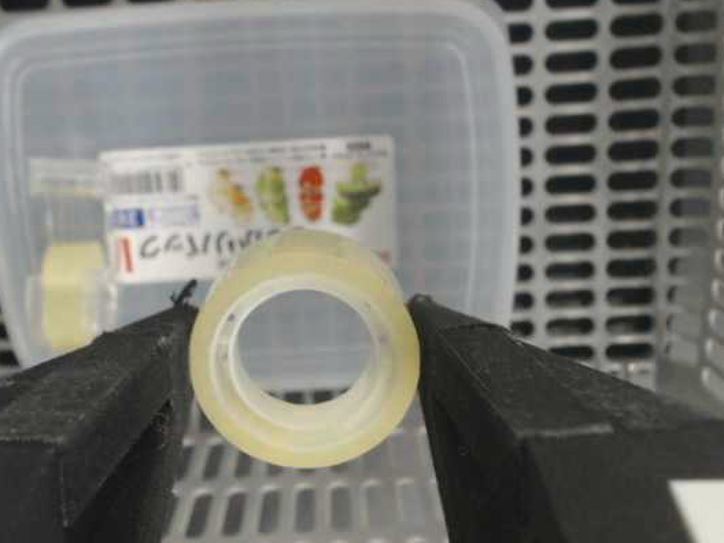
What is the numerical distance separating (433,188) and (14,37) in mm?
169

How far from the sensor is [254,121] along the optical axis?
0.335 metres

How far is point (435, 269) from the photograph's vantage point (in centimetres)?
34.8

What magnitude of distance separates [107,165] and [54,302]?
5.9 cm

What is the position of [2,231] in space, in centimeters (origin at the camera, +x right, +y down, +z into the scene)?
(-13.8, -1.6, 32.9)

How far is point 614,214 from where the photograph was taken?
1.291ft

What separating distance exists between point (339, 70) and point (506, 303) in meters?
0.112

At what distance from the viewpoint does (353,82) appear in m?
0.333

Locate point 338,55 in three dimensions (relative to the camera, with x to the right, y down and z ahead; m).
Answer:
(-0.009, -0.082, 0.331)

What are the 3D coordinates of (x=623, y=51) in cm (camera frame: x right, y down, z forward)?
(11.1, -9.3, 37.6)

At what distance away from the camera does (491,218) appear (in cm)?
34.3

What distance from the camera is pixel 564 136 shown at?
379mm

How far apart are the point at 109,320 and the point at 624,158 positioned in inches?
9.04

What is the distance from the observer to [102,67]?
329 millimetres

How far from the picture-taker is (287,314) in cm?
34.9

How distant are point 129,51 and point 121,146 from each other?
1.41 inches

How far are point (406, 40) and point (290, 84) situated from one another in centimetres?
4.7

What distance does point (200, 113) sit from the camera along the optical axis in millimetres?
334
